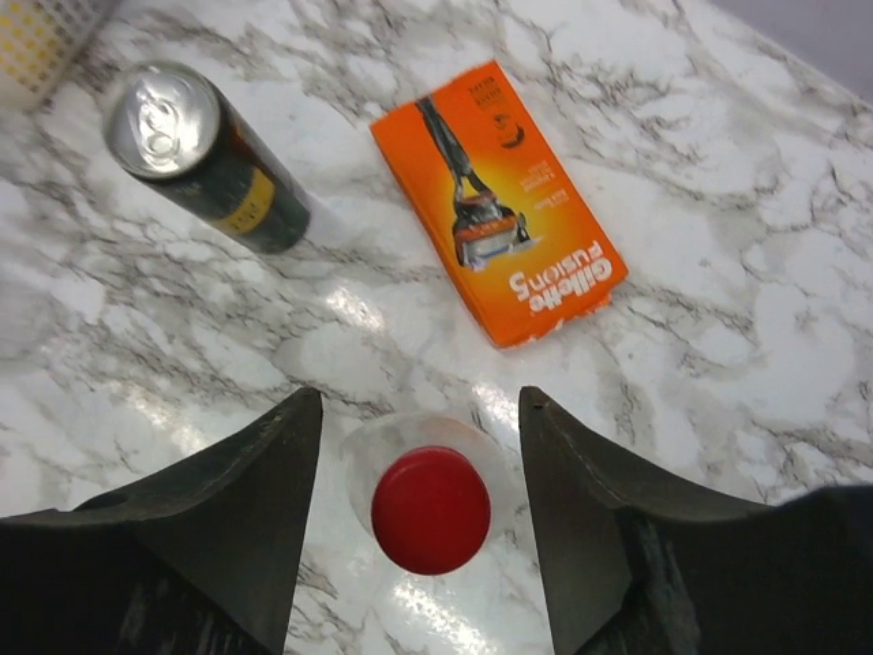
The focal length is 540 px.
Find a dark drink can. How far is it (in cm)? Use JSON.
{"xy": [206, 156], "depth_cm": 23.5}
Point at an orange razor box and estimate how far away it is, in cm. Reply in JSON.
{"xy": [498, 205], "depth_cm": 35.7}
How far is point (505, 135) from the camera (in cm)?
36.2
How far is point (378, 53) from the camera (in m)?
0.394
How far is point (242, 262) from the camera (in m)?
0.378
